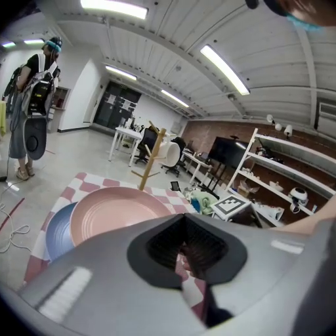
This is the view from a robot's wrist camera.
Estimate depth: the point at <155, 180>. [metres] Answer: It's about 2.33m away.
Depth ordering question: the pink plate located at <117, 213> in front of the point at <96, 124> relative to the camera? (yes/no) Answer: Yes
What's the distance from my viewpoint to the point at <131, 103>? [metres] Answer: I'd say 4.53m.
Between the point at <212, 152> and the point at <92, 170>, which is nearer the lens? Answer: The point at <92, 170> is nearer the lens.
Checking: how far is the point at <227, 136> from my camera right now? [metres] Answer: Its depth is about 2.92m.
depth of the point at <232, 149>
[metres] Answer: 2.20m or so.
